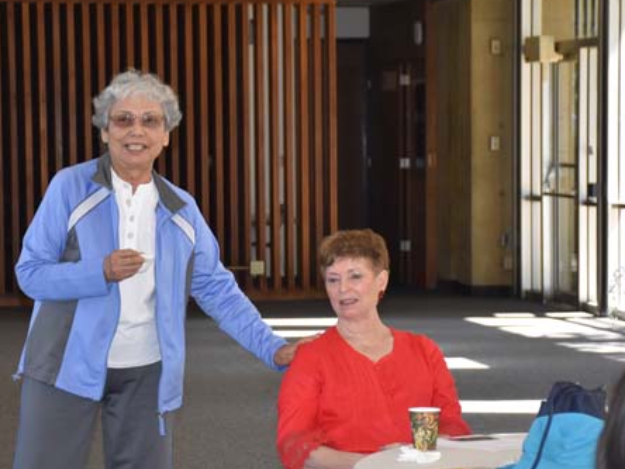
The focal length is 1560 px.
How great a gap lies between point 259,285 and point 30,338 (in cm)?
1136

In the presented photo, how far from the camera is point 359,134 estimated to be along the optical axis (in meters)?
18.5

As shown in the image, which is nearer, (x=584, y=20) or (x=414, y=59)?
(x=584, y=20)

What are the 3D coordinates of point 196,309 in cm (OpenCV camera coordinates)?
(-113, 73, 1521)

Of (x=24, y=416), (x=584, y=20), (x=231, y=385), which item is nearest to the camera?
(x=24, y=416)

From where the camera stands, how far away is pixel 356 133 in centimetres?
1849

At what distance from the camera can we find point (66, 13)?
1520 centimetres

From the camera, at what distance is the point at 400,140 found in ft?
56.7

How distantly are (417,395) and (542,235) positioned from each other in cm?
1094

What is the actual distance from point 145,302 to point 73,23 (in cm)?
1104

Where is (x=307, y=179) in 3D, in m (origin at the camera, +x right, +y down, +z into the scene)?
(-0.05, -0.55, 15.75)

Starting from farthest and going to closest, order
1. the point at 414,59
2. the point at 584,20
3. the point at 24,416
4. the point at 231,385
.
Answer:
the point at 414,59 → the point at 584,20 → the point at 231,385 → the point at 24,416

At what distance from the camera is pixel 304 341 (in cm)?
445

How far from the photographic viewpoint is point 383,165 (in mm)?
17939

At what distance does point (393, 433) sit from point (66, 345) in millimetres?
956

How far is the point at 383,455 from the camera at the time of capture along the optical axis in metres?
4.04

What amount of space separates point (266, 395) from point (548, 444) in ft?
20.8

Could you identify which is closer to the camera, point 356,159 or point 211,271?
point 211,271

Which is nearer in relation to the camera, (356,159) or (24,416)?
(24,416)

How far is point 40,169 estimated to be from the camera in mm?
15354

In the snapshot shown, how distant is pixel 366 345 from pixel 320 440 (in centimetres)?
31

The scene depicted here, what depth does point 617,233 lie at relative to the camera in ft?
44.3

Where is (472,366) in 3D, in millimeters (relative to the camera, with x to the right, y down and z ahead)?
(1100, 911, 10753)
